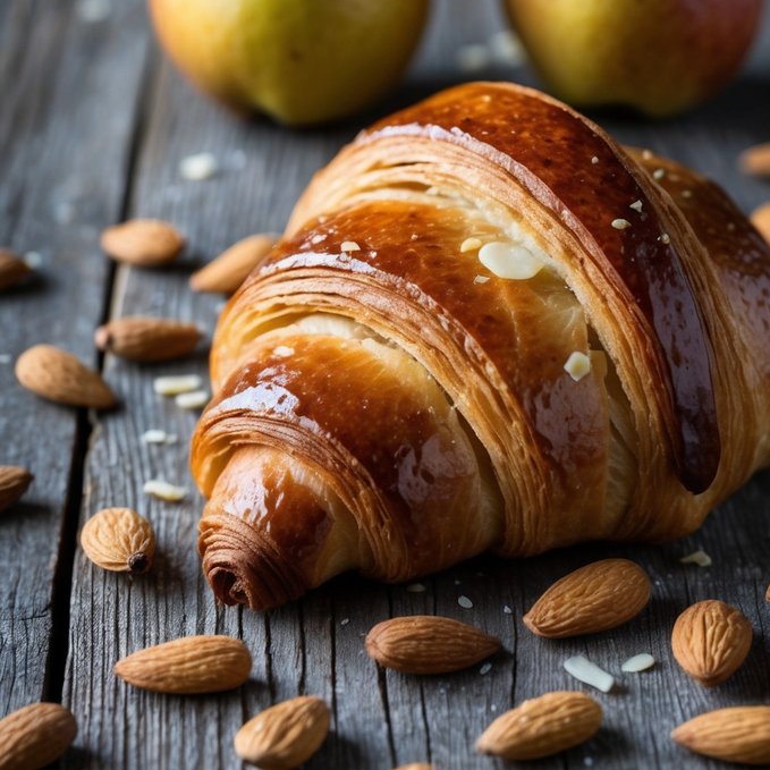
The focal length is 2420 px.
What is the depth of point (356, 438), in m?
0.417
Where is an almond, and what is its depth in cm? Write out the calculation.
Pixel: (187, 665)
Edges: (115, 671), (250, 660)
Apparent size = √((250 − 115)² + (671 − 660)²) = 135 px
Real size ≈ 2.3 cm
Depth = focal length × real size / apparent size = 2420 × 2.3 / 135 = 41.2 cm
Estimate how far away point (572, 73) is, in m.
0.580
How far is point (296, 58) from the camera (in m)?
0.559
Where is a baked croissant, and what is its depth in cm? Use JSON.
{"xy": [500, 354], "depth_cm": 41.9}
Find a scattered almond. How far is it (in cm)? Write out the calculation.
Pixel: (429, 644)
Edges: (365, 643), (499, 646)
Apparent size = √((499 − 365)² + (646 − 643)²) = 134 px
Real size ≈ 2.3 cm
Depth = focal length × real size / apparent size = 2420 × 2.3 / 134 = 41.5 cm
